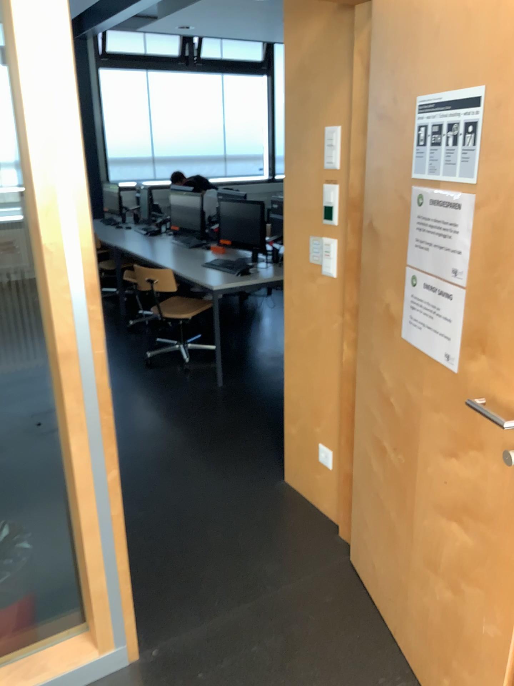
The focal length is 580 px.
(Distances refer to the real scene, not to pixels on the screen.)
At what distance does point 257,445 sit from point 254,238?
6.53 ft

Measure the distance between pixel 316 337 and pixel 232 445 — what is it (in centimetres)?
111

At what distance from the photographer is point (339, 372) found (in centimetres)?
222

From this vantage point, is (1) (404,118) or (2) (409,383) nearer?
(1) (404,118)

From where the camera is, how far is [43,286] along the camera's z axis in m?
1.43

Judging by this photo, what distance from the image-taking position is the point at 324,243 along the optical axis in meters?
2.30

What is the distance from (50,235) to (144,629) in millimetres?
1394

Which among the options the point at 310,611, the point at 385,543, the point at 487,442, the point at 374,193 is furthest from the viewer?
the point at 310,611

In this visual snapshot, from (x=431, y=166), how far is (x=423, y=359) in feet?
1.62

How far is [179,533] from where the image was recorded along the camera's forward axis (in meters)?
2.48

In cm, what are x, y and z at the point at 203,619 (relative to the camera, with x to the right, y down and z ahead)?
(-18, 100, 203)

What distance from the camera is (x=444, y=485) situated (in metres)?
1.47

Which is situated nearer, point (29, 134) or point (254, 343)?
point (29, 134)

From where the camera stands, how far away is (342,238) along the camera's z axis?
209 centimetres

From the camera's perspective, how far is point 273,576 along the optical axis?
2223 millimetres

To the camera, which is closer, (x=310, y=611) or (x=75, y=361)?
(x=75, y=361)

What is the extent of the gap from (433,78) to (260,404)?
264 cm

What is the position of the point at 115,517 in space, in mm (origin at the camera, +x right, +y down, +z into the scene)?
(-416, 537, 1702)

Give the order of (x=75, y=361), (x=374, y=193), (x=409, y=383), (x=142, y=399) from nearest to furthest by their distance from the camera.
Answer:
1. (x=75, y=361)
2. (x=409, y=383)
3. (x=374, y=193)
4. (x=142, y=399)

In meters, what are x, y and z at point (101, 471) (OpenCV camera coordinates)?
(-0.44, 0.39, 1.65)

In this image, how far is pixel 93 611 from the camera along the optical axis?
1.77 meters

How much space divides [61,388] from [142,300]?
291cm

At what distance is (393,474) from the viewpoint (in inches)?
70.0
